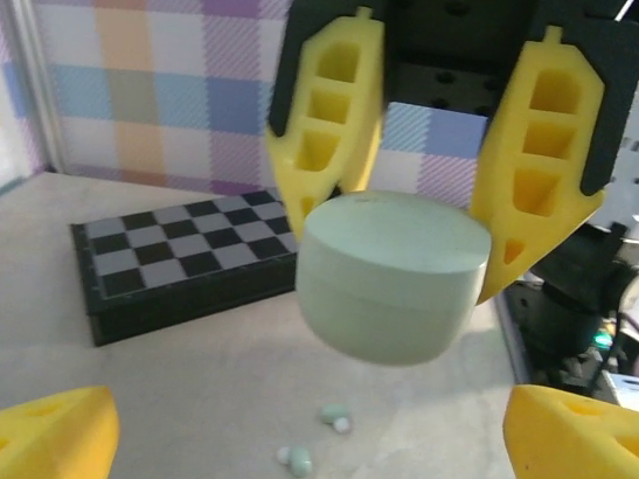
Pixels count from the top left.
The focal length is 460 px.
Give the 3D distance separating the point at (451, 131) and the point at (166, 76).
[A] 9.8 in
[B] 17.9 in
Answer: B
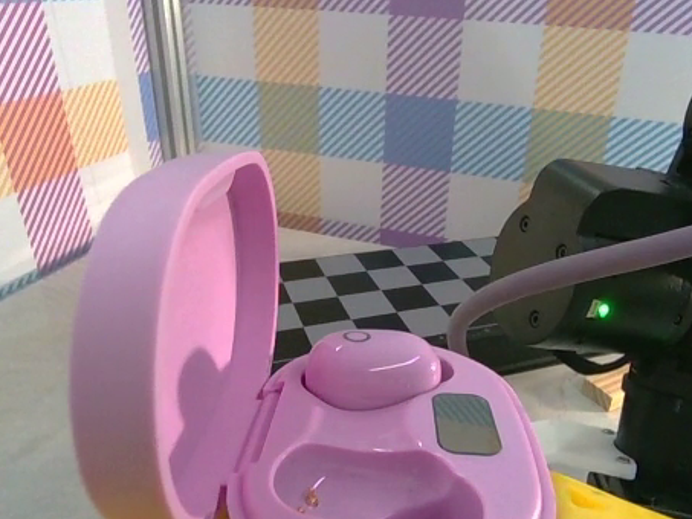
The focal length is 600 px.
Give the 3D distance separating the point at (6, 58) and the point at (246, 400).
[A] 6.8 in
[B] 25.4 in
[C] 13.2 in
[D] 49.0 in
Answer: B
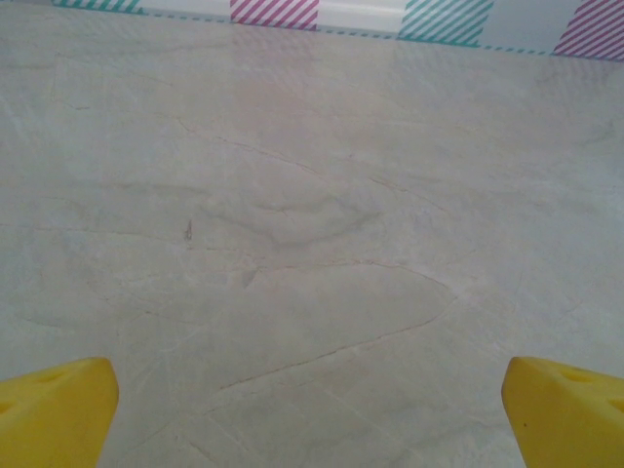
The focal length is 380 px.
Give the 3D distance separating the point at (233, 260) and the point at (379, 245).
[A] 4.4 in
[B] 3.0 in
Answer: B
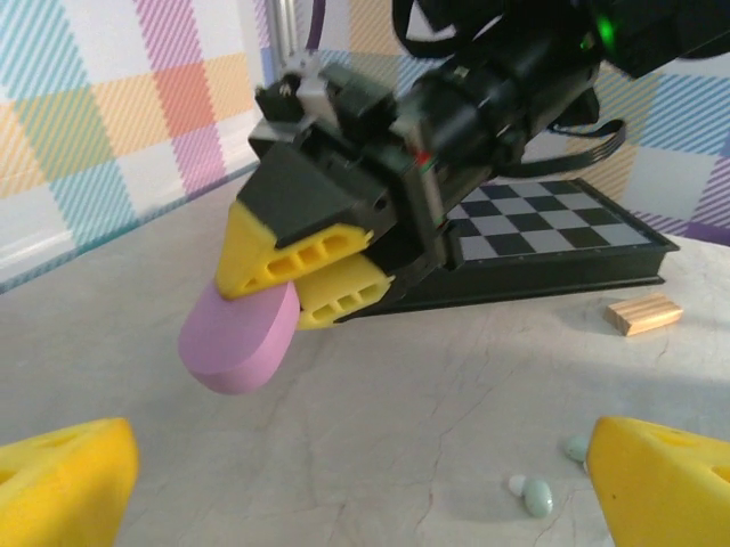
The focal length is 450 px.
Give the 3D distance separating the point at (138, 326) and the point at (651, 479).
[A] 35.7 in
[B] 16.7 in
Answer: B
